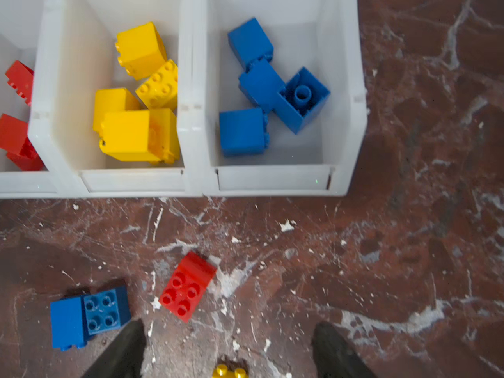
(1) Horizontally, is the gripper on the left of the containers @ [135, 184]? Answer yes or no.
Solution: no
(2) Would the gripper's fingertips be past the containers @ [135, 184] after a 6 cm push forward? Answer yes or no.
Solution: no
